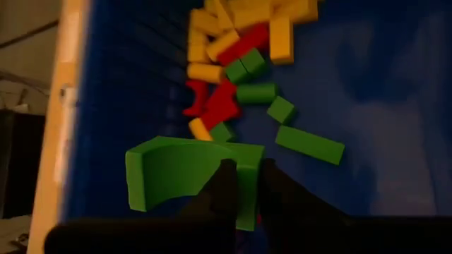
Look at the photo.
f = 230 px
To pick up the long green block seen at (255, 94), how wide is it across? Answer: 1.2 inches
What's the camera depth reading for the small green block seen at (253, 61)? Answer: 13.9 inches
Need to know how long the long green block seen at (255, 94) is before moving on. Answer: 2.5 inches
